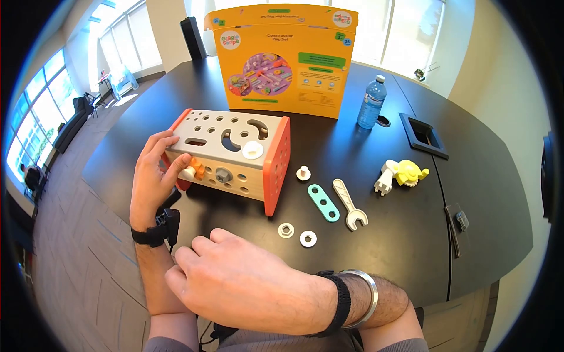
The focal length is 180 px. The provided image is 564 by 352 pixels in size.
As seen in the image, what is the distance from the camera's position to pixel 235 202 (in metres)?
0.413

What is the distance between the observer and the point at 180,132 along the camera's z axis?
325 mm

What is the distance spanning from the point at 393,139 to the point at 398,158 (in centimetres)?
8.8

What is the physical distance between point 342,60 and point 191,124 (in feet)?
1.349

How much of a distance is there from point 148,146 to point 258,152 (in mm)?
207

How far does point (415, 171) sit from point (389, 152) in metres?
0.123

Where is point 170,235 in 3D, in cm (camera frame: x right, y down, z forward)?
(-21.2, 11.3, 29.1)

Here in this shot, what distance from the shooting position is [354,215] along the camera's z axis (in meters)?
0.375

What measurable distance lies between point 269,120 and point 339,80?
28.2 cm

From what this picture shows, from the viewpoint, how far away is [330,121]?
57.1cm

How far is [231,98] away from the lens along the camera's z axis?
0.563 metres

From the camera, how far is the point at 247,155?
0.278m

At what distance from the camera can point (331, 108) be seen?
53.0 centimetres

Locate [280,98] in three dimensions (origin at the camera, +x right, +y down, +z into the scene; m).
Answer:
(0.001, -0.252, 0.540)

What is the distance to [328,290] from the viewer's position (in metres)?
0.124

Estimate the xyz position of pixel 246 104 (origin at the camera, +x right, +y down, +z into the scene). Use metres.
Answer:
(-0.115, -0.251, 0.581)

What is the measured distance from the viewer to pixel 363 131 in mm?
536

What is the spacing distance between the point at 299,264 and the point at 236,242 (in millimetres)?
213
